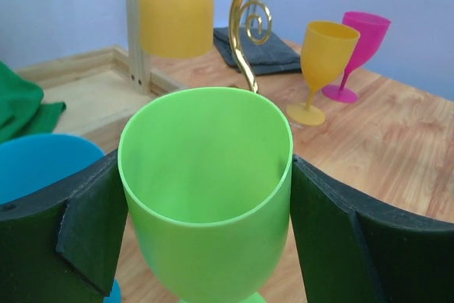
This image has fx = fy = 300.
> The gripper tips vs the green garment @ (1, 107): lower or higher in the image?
lower
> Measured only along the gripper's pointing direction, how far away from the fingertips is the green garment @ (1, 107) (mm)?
195 millimeters
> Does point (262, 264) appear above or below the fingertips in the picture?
below
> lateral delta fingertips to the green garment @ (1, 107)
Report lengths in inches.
11.8 inches to the left
